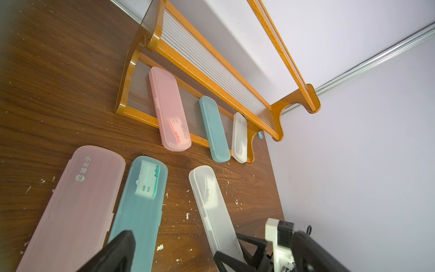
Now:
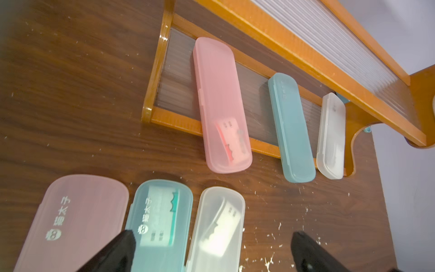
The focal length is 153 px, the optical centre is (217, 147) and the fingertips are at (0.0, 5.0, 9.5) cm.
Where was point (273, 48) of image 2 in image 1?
[199, 81]
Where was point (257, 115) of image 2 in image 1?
[193, 120]
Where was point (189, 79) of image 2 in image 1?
[145, 91]
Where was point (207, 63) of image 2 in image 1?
[159, 83]
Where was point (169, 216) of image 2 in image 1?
[153, 178]
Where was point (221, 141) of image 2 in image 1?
[172, 130]
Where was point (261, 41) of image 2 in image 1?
[191, 76]
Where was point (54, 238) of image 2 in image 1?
[80, 180]
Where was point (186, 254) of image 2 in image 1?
[160, 204]
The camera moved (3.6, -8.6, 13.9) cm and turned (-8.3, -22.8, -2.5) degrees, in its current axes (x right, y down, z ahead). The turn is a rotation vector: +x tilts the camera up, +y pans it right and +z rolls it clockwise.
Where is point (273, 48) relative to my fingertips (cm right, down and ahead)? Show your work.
Match in image 1: (199, 81)
Lens distortion: small
Without the rotation = (199, 81) rotated by (8.3, 22.8, 2.5) degrees = (266, 50)
Disparity in x = 266 − 273 = -7 px, too small to triangulate
Depth ≈ 14.2 cm
Right of the camera ≈ 5.2 cm
Down from the camera ≈ -8.6 cm
Offset = (right, down, depth) − fingertips = (5.2, -8.6, 14.2) − (0.0, 5.0, 9.5) = (5.2, -13.6, 4.7) cm
Would closing now pinch that exact spot? no
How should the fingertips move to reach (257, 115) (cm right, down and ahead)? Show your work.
Match in image 1: (193, 120)
Lens distortion: small
Without the rotation = (193, 120) rotated by (8.3, 22.8, 2.5) degrees = (257, 96)
Disparity in y = 96 − 115 = -19 px
Pixels from centre = 96 − 147 = -51 px
Depth = (focal length × move down − pixels from centre × move ahead) / disparity = (153 × (-8.6) − (-51) × 13.9) / (-19) = (-1315.8 − (-708.9)) / (-19) = -606.9 / (-19) = 31.9 cm
Right of the camera ≈ 8.4 cm
Down from the camera ≈ -6.2 cm
Offset = (right, down, depth) − fingertips = (8.4, -6.2, 31.9) − (0.0, 5.0, 9.5) = (8.4, -11.2, 22.4) cm
Would closing now pinch that exact spot? no
